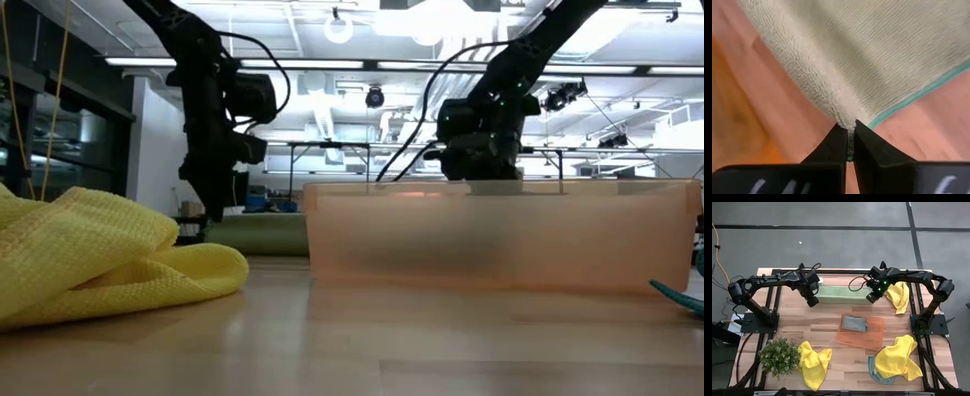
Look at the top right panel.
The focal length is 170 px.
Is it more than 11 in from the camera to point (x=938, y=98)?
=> no
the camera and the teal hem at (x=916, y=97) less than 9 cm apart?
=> no
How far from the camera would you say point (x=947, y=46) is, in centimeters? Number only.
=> 12.1
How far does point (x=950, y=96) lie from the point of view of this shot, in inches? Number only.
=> 5.0
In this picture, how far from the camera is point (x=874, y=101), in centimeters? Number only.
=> 14.3
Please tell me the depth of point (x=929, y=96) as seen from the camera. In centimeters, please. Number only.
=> 13.2
